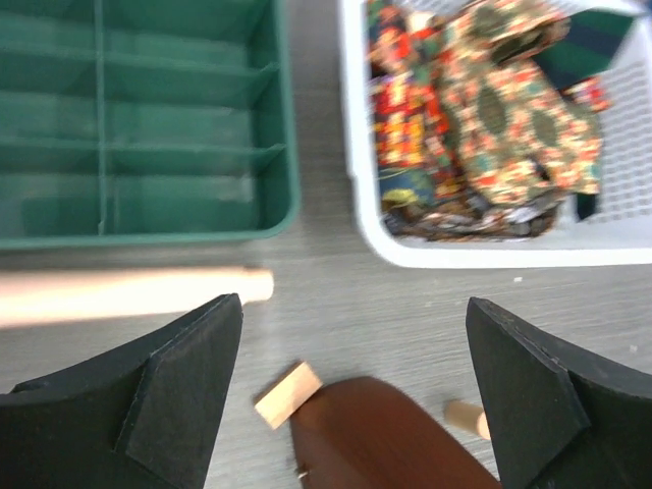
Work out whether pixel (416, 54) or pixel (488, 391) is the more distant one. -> pixel (416, 54)
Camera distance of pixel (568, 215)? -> 48.7 centimeters
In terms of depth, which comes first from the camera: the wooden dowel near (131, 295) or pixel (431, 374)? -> the wooden dowel near (131, 295)
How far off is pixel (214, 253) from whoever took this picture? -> 35.8 centimeters
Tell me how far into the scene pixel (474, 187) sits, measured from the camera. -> 40.3 centimeters
